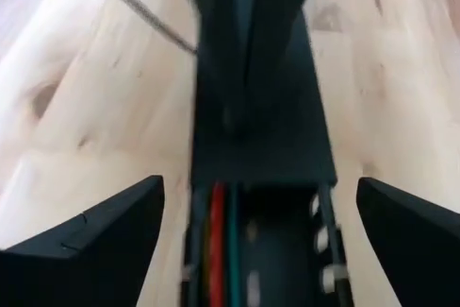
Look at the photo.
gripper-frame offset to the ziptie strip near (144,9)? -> 8.1 centimetres to the left / 6.9 centimetres up / 15.3 centimetres forward
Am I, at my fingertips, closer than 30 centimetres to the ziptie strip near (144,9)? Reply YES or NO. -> YES
